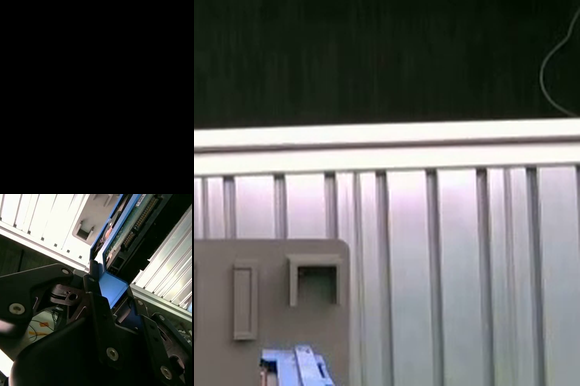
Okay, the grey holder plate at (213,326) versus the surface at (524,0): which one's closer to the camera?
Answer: The grey holder plate at (213,326).
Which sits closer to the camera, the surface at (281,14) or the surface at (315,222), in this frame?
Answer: It looks like the surface at (315,222) is nearer.
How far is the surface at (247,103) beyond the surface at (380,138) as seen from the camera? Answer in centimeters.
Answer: Depth difference is 79.2 centimetres.
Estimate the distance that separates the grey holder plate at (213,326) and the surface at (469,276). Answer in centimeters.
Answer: I get 20.4 centimetres.
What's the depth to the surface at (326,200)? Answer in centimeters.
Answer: That's 48.3 centimetres.
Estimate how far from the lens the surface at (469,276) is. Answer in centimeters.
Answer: 50.0 centimetres from the camera.
